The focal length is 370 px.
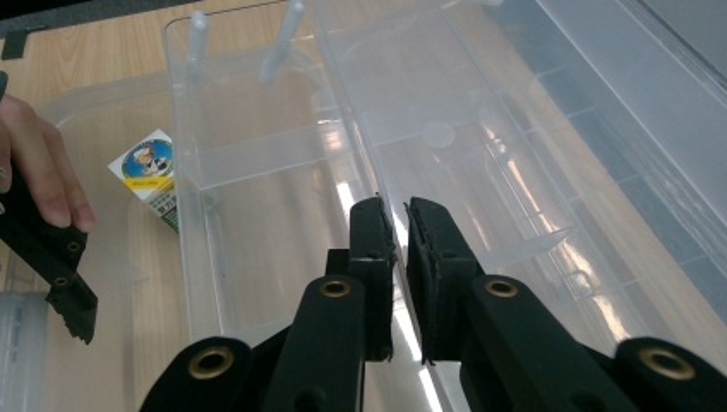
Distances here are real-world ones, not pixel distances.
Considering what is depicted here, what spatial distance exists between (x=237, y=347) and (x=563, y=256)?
0.306 meters

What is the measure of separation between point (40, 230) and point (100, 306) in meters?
0.119

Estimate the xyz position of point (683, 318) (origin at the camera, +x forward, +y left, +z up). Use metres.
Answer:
(0.279, -0.243, -0.084)

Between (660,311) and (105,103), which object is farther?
(660,311)

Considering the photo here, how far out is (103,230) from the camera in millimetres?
305

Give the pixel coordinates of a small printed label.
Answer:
[146, 169]

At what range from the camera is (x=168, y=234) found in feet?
0.996

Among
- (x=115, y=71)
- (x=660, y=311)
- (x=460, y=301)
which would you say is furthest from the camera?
(x=115, y=71)

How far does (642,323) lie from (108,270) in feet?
1.349

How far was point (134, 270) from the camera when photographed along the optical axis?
28.9 cm

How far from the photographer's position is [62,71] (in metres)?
0.391

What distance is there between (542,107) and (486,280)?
1.176 ft

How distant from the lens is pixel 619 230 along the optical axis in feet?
1.029

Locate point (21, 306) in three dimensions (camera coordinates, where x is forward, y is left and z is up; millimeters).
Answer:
(205, 189, -55)

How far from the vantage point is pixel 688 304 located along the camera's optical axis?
28.4cm

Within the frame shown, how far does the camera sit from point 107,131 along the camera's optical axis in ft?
1.162

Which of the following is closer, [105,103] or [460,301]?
[460,301]

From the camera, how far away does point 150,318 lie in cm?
27.2

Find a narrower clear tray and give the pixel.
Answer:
(258, 172)
